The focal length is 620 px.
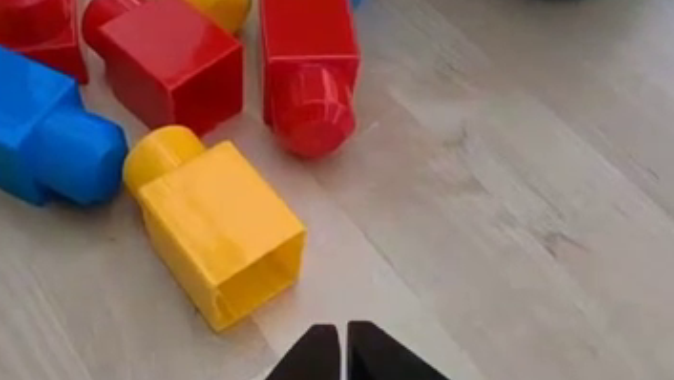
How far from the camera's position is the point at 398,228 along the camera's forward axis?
20.7 centimetres

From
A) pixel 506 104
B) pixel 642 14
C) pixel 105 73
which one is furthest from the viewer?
pixel 642 14

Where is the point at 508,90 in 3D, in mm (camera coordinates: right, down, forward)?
(65, -38, 249)

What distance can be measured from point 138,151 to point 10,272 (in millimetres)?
55

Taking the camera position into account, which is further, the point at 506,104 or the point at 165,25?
the point at 506,104

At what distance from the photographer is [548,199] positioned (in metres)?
0.221

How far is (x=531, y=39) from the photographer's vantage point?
267 mm

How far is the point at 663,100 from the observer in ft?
0.837

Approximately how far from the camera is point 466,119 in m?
0.238

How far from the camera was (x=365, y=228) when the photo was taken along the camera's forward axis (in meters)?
0.205

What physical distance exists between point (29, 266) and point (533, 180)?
6.73 inches

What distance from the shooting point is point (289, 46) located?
203 millimetres

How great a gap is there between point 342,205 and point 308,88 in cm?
4.0

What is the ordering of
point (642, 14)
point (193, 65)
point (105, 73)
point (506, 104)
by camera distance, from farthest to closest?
point (642, 14), point (506, 104), point (105, 73), point (193, 65)

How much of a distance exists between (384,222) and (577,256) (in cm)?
6.4

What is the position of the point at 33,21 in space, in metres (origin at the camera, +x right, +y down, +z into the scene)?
(-0.102, -0.057, 0.204)

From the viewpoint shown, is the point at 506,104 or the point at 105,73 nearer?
the point at 105,73

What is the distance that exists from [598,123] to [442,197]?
0.074 metres

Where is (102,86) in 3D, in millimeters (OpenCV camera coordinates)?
(-87, -38, 226)

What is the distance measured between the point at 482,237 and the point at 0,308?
15.2cm

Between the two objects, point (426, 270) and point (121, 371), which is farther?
point (426, 270)

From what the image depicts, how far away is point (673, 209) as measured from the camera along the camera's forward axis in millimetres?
224

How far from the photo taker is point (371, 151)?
0.733ft
